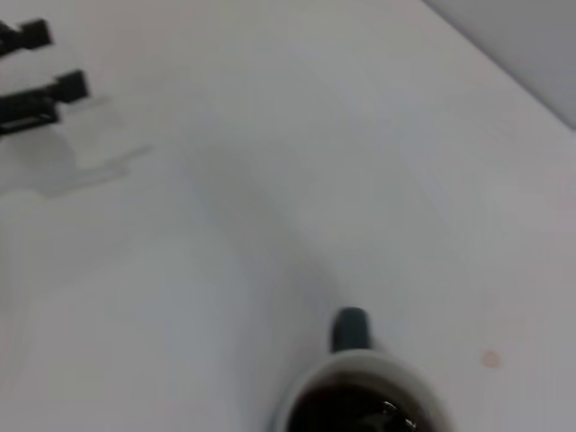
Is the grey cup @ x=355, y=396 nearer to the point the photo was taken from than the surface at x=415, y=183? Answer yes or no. yes
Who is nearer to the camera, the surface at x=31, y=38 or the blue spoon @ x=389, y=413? the blue spoon @ x=389, y=413
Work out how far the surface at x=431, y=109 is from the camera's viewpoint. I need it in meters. about 0.47m
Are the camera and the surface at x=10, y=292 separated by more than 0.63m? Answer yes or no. no
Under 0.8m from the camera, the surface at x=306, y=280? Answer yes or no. yes
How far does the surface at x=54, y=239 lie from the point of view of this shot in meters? about 0.37m
